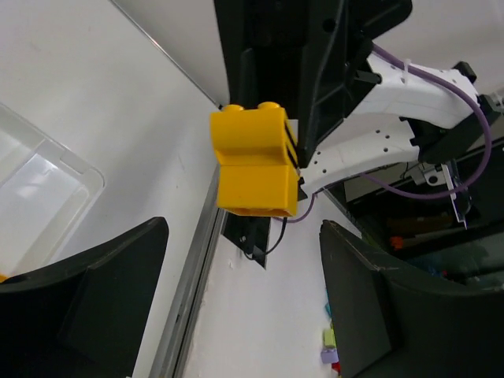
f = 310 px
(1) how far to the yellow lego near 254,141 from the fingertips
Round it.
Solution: 4 centimetres.
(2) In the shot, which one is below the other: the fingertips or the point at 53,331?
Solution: The point at 53,331.
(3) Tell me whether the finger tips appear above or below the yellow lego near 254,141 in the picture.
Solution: Below.
